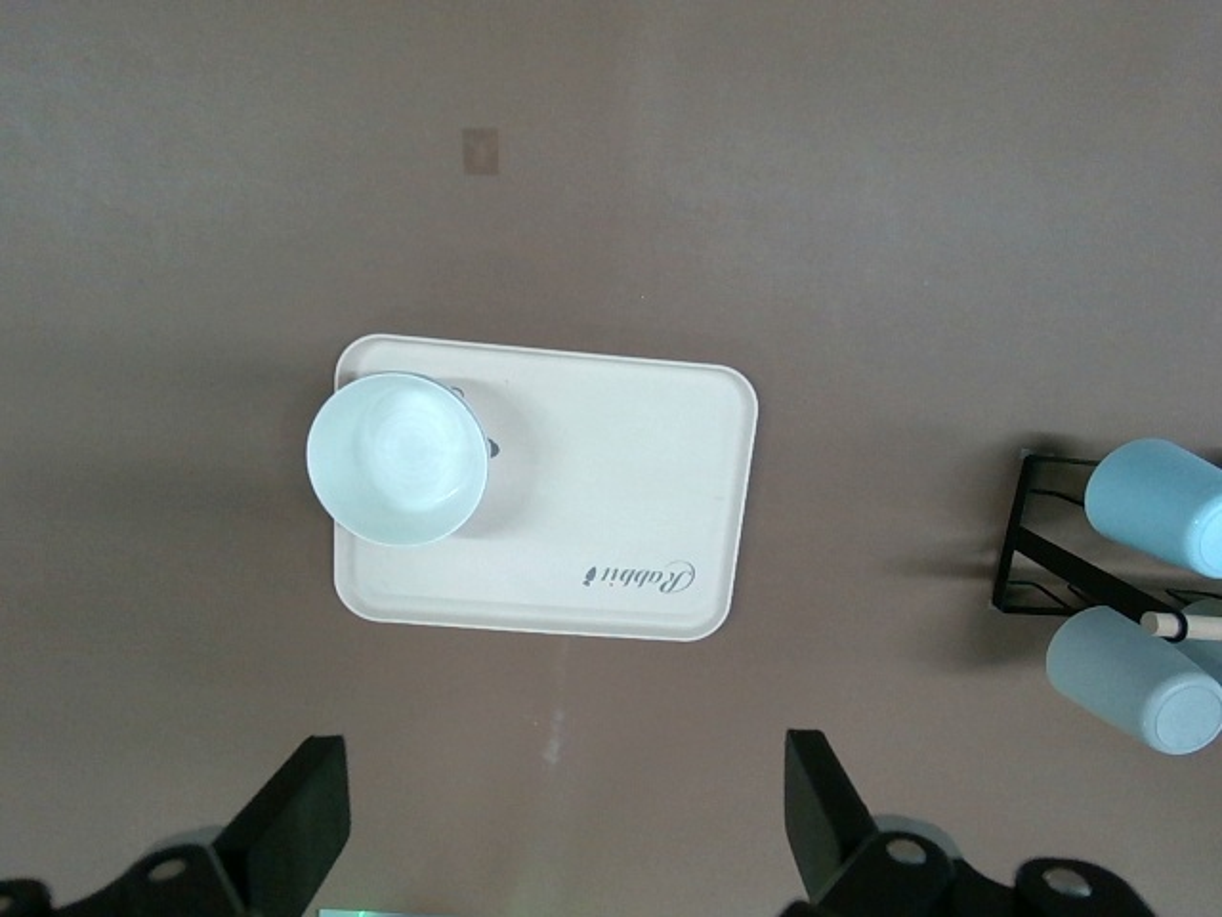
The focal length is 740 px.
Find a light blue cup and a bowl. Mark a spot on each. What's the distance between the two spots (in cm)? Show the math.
Light blue cup: at (1156, 501), depth ≈ 45.7 cm
Bowl: at (398, 461), depth ≈ 53.3 cm
Difference across the image ≈ 49.5 cm
Depth difference = 53.3 - 45.7 = 7.6 cm
Distance = √(difference across the image² + depth difference²) = √(49.5² + 7.6²) = 50.1 cm
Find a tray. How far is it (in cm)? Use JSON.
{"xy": [611, 480], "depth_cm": 56.3}
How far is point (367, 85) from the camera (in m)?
0.489
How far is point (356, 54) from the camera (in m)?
0.484
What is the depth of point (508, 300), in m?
0.529
